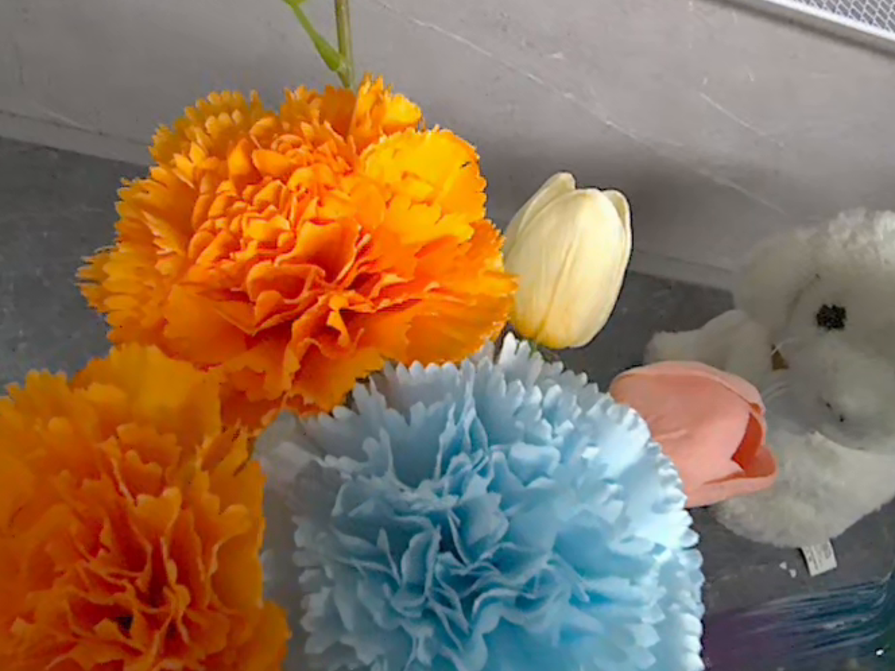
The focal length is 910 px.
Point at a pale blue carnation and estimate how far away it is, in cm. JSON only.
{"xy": [489, 615], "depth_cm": 13.0}
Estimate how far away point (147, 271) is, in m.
0.157
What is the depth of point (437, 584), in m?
0.130
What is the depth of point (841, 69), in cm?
62.7
